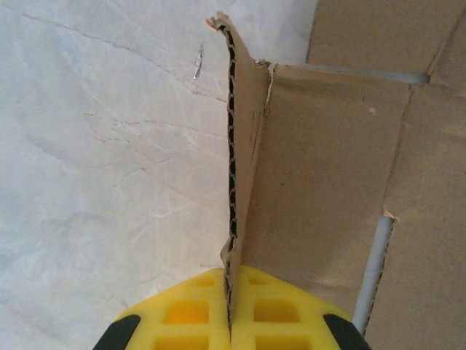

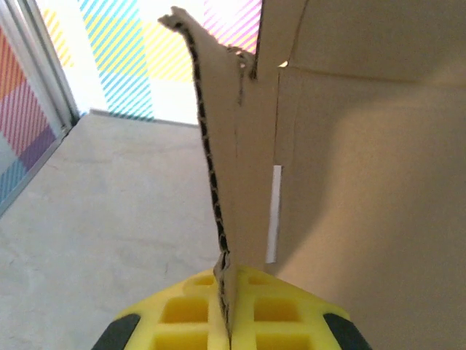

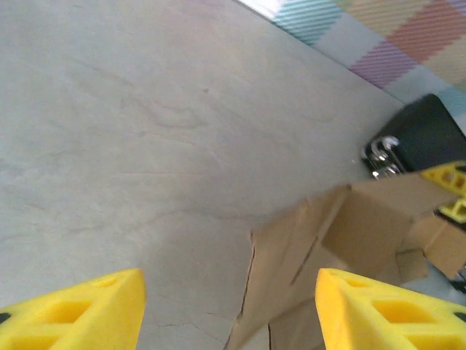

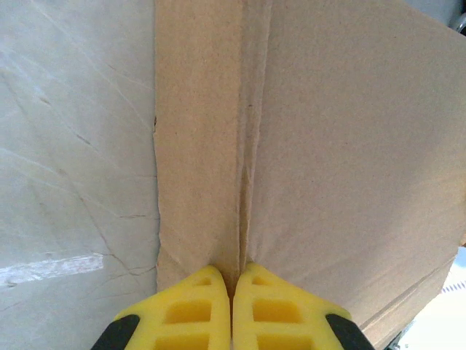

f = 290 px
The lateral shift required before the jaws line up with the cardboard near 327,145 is 5.4cm right.
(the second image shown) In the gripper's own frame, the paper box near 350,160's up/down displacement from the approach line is 1.0cm up.
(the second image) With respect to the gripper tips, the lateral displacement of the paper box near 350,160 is 6.7cm right.
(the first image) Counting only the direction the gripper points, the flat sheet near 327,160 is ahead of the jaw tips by 3.4cm.
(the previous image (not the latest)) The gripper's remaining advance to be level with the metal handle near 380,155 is 34.2cm.
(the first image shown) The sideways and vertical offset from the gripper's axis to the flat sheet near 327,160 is 3.8cm right and 2.9cm up.
